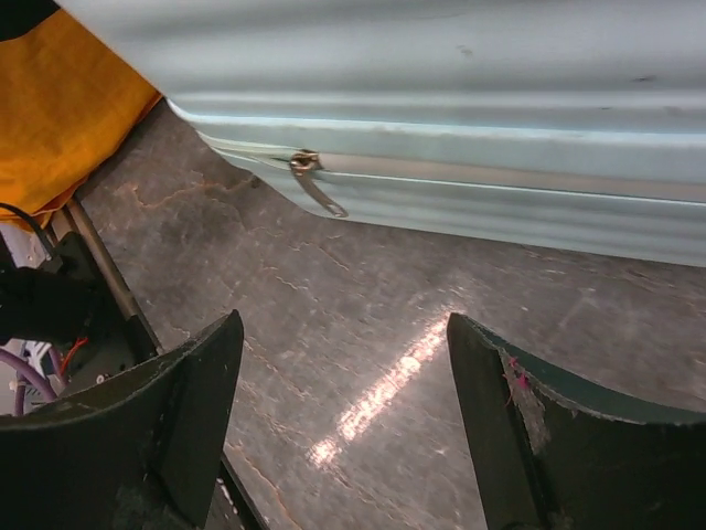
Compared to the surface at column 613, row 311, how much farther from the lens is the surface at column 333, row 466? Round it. Approximately 4 centimeters
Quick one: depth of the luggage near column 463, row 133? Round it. Approximately 14 centimeters
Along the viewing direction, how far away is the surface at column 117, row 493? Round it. Approximately 7 centimeters
